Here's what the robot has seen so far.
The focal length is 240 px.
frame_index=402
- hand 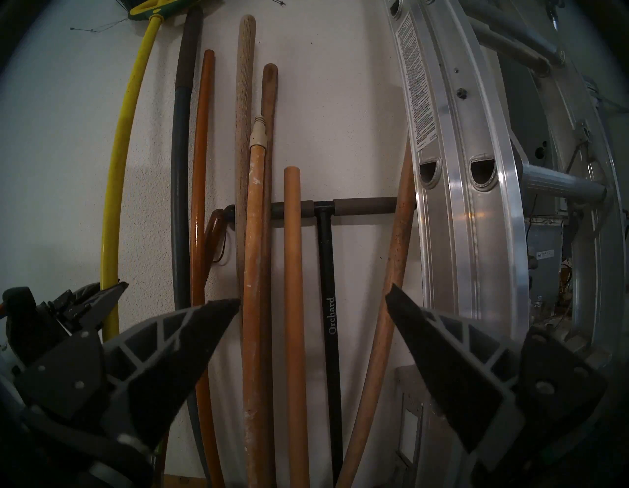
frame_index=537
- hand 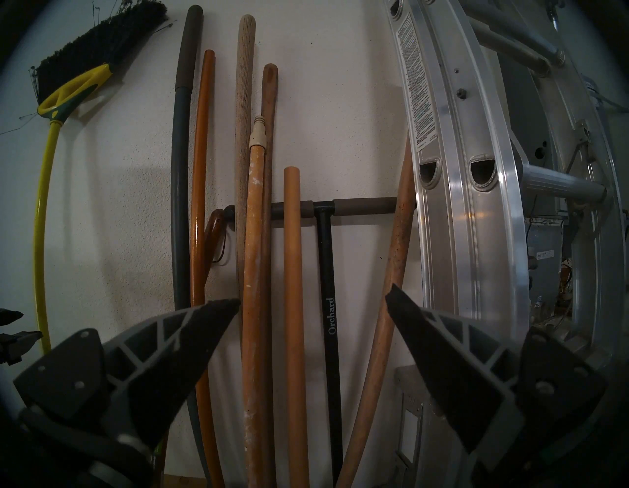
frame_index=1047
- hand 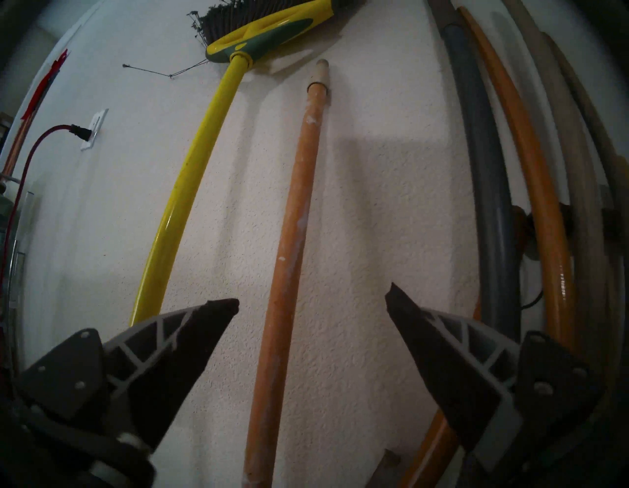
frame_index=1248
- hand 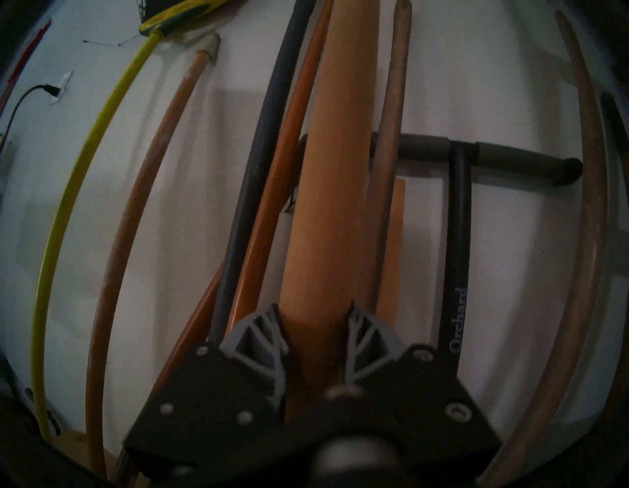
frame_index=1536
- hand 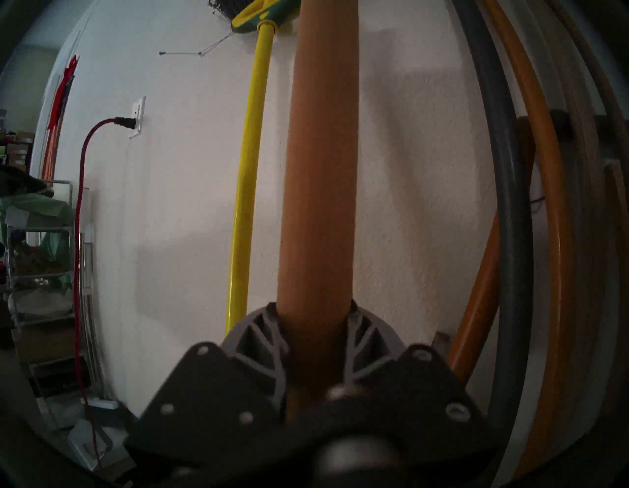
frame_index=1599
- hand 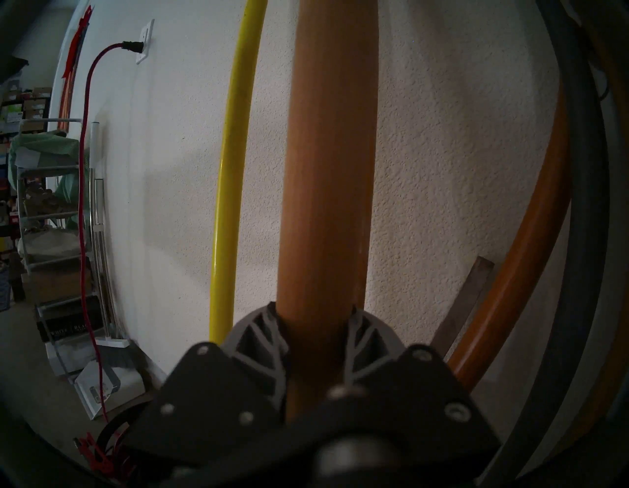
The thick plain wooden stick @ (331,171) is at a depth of 8.7 centimetres.
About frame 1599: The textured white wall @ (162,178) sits 51.1 centimetres from the camera.
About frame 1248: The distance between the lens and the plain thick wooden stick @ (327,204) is 9.8 centimetres.
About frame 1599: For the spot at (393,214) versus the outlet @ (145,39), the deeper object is the outlet @ (145,39).
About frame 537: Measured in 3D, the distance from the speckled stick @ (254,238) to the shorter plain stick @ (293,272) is 9.0 centimetres.
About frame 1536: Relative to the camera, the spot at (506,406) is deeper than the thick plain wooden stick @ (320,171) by 8.5 centimetres.
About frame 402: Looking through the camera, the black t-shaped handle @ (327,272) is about 50.8 centimetres away.
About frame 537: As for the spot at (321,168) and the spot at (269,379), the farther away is the spot at (321,168).
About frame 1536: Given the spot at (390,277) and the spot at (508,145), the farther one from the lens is the spot at (390,277).
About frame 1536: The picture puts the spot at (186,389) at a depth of 6.0 centimetres.
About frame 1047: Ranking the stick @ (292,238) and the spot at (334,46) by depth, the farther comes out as the spot at (334,46).
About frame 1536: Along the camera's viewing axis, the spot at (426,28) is 28.6 centimetres out.
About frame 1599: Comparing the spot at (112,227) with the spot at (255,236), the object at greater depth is the spot at (112,227).
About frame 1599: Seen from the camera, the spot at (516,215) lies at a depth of 20.8 centimetres.
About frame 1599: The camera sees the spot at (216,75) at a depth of 37.8 centimetres.
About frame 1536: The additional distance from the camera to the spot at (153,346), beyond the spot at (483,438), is 54.1 centimetres.
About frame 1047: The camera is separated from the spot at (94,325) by 36.8 centimetres.
